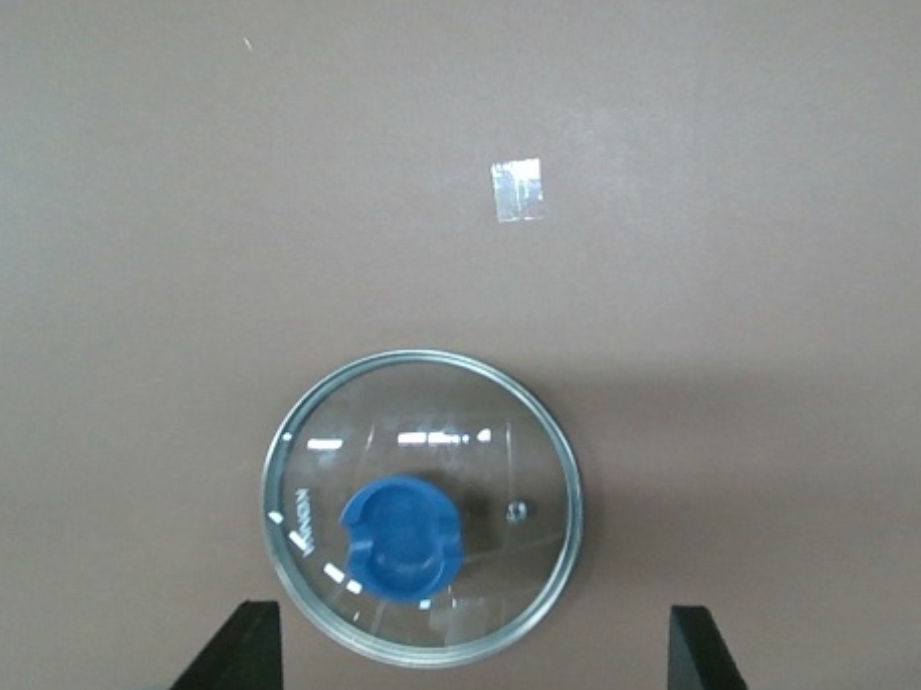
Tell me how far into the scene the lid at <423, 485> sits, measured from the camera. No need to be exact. 0.37 m from the camera.
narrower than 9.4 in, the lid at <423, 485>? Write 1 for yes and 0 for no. 1
